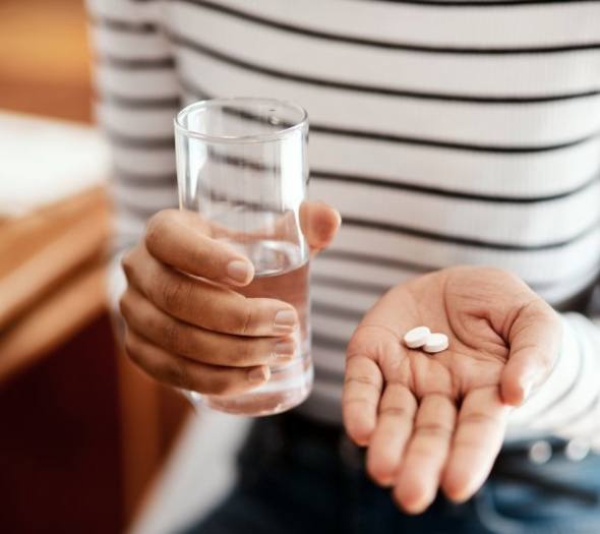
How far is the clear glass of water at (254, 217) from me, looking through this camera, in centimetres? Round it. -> 63 cm
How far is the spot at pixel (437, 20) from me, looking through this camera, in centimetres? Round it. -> 71 cm
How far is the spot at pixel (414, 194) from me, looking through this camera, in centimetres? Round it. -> 74 cm
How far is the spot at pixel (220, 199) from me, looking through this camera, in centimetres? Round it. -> 63 cm
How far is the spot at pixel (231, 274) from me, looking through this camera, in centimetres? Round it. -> 57 cm
